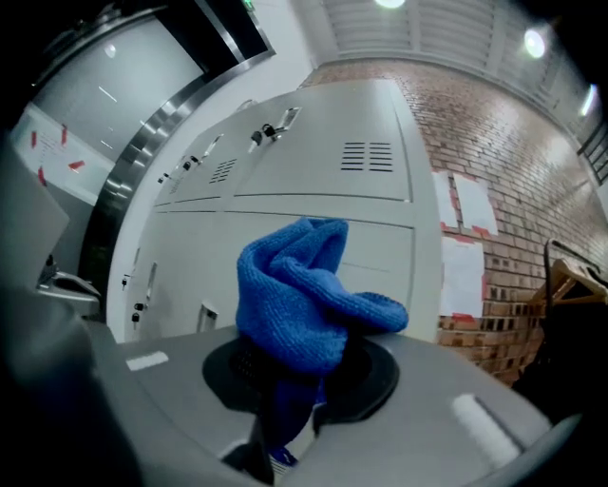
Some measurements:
I want the one farther from the camera, point column 321, row 285 or point column 222, row 190.
(A) point column 222, row 190
(B) point column 321, row 285
=> (A) point column 222, row 190
Looking at this photo, what's the depth of point column 364, row 261?
(A) 12.9cm
(B) 28.4cm
(C) 62.4cm
=> (A) 12.9cm
How far off is point column 198, row 148 from whoever took this picture?
(A) 45.4cm
(B) 25.4cm
(C) 14.2cm
=> (A) 45.4cm
Can you measure point column 218, row 302 to point column 198, row 148?
(A) 35.9cm
(B) 116.0cm
(C) 20.0cm
(D) 64.6cm
=> (D) 64.6cm
is the camera less than 20cm away from point column 283, row 254
(A) No
(B) Yes
=> (B) Yes
